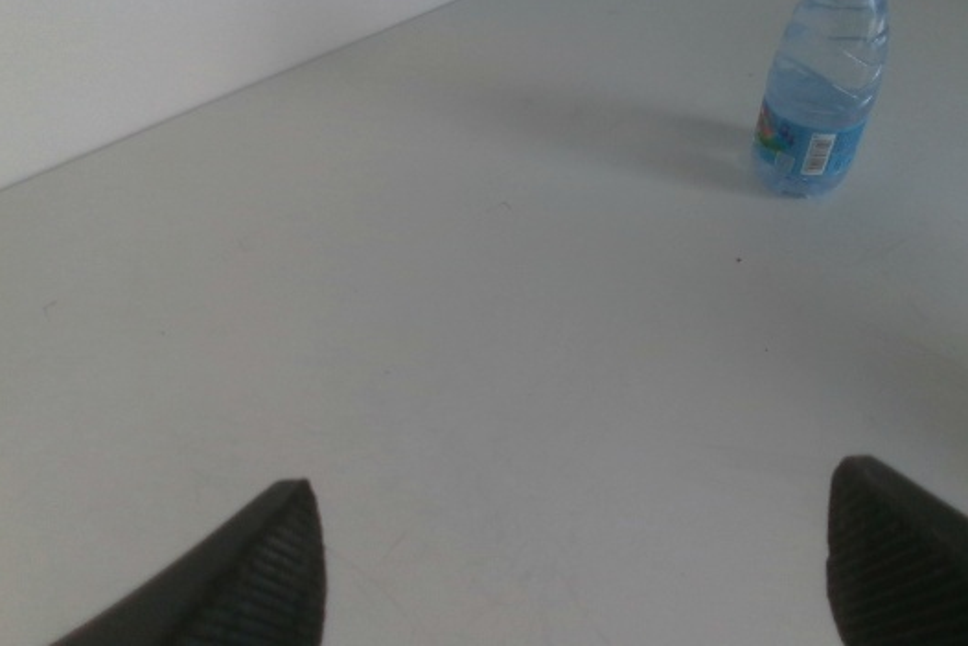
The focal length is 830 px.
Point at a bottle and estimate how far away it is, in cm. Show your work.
Position in the image: (834, 48)
Edge pixels: (770, 75), (874, 98)
Span in the image = √((874 − 770)² + (98 − 75)²) = 107 px
Real span ≈ 6.1 cm
Depth = focal length × real span ÷ span in the image = 830 × 6.1 ÷ 107 = 47.3 cm
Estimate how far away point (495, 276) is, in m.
0.507
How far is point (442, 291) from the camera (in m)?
0.500
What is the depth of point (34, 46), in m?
0.514
